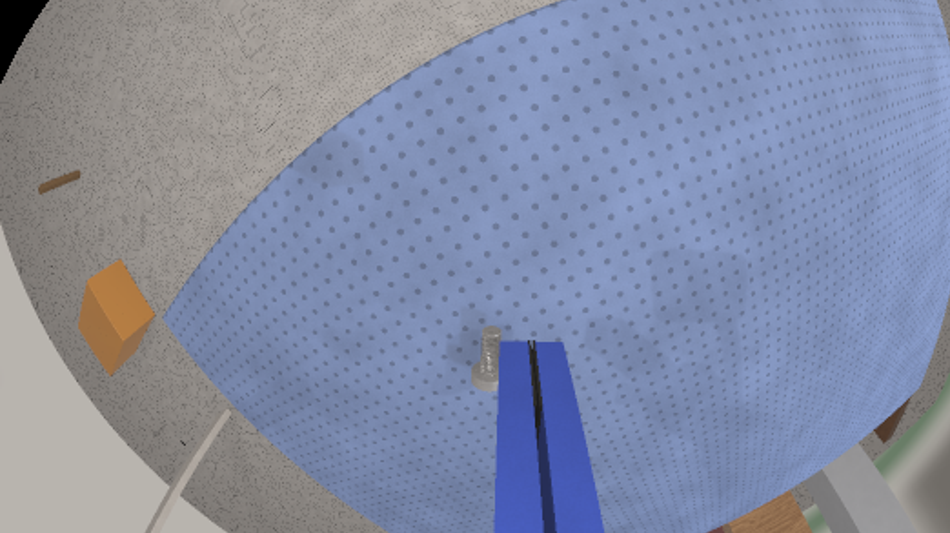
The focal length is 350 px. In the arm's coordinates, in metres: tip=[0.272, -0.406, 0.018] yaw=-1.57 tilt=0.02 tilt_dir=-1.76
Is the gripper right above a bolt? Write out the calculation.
Bolt: pixel (488, 368)
Spot straight below the gripper: (518, 269)
Gap right in the picture ≈ -0.017 m
Gap up in the picture ≈ -0.059 m
Picture right, in the arm's axes = (cos(yaw), sin(yaw)) = (cos(-1.57), sin(-1.57)) = (0.001, -1.000)
Picture up, in the arm's axes = (-sin(yaw), cos(yaw)) = (1.000, 0.001)
Move = gap right × picture right + gap up × picture up = -0.017 × (0.001, -1.000) + (-0.059) × (1.000, 0.001) = (-0.059, 0.017) m
Goal = tip + move = (0.272, -0.406) + (-0.059, 0.017) = (0.213, -0.389) m
Length of the move = √((-0.059)² + 0.017²) = 0.061 m
Lined up (within 0.02 m)? 0.061 ≥ 0.02, so no
